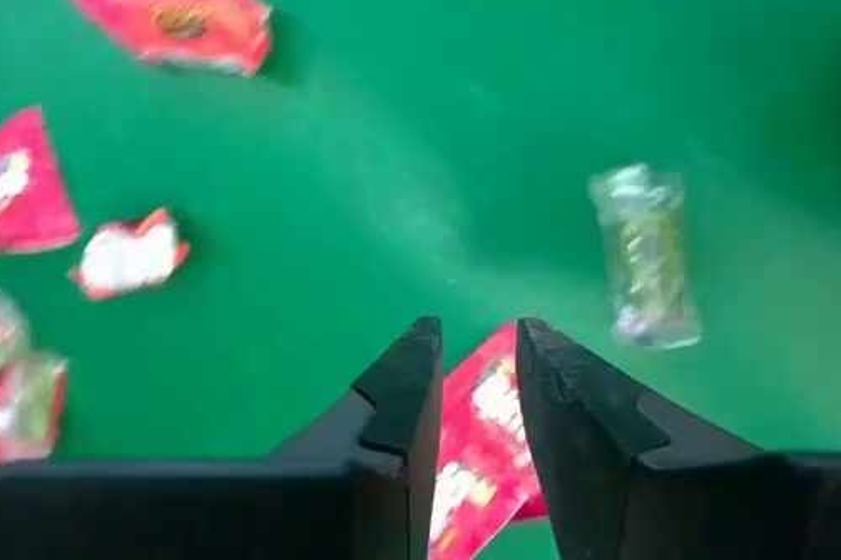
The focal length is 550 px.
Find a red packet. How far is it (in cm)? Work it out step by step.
Pixel: (132, 256)
Endpoints: (119, 222), (138, 288)
Size in the image = √((138 − 119)² + (288 − 222)²) = 69 px
Real size ≈ 3.4 cm
Distance = focal length × real size / size in the image = 550 × 3.4 / 69 = 27.1 cm
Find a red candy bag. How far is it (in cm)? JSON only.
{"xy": [5, 211], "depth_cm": 28.4}
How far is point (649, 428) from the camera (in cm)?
6.3
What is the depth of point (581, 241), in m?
0.23
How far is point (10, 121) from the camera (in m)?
0.29
